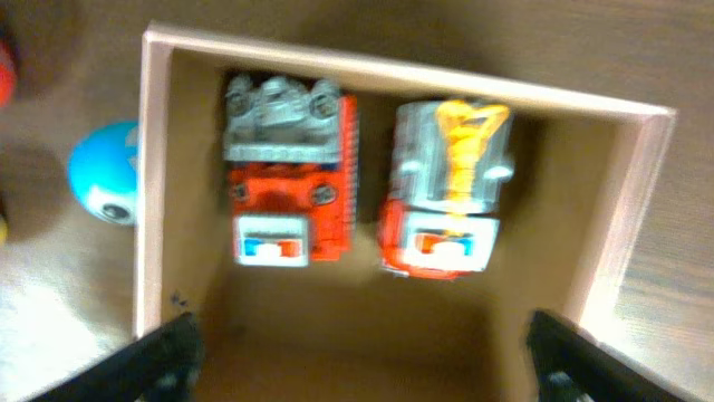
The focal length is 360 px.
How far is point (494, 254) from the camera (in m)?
0.24
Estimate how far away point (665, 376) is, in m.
0.26
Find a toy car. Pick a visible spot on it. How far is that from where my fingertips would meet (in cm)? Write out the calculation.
Where the fingertips would meet: pixel (353, 332), depth: about 9.5 cm
Toy car: pixel (291, 130), depth: about 17.4 cm
Forward = object depth - fingertip depth = 17.4 - 9.5 = 7.9 cm
Right of the fingertips: about -3.0 cm
Down from the fingertips: about -6.8 cm
Straight-line distance = sqrt(forward^2 + right^2 + down^2) = sqrt(7.9^2 + (-3.0)^2 + (-6.8)^2) = 10.8 cm
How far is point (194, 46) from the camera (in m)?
0.13
